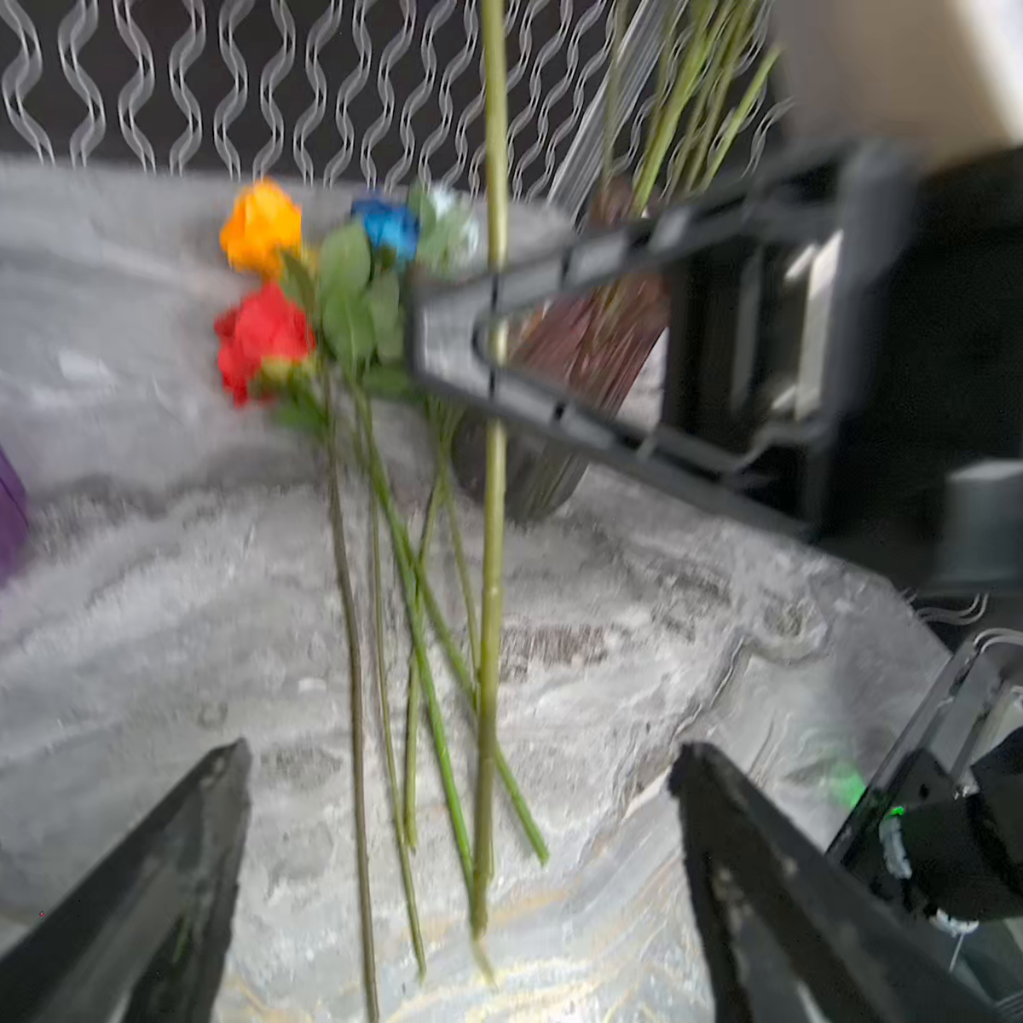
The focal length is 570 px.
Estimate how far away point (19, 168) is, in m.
0.457
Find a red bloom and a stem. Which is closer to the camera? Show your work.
Red bloom: pixel (262, 332), depth ≈ 39.3 cm
Stem: pixel (404, 854), depth ≈ 28.6 cm
Comparison: 28.6 < 39.3
Closer: stem
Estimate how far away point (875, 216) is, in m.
0.095
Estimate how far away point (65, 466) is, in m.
0.333
